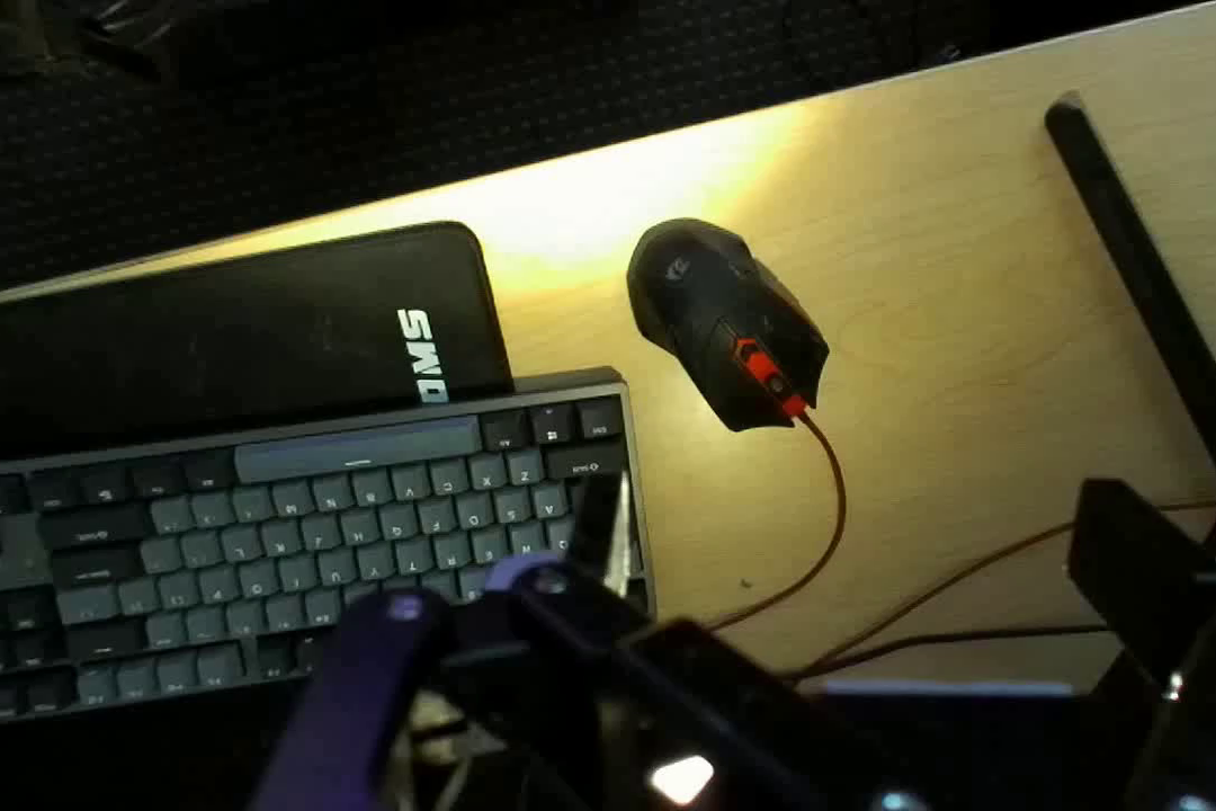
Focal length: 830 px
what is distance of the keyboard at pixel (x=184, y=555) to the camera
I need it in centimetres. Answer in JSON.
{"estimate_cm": 39.5}
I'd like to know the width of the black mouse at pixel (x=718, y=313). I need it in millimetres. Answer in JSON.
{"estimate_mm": 63}
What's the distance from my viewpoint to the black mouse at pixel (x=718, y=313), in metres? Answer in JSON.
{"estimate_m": 0.395}
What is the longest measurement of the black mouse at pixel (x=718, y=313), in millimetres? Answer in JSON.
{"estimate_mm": 121}
